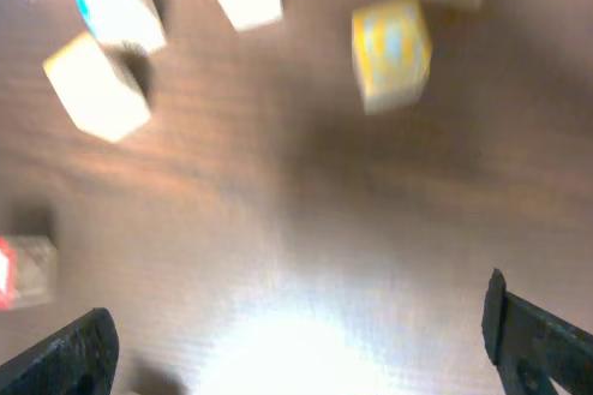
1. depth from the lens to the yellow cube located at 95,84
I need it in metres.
About 0.19 m from the camera.
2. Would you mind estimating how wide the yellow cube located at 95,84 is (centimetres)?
I'd estimate 4 cm.
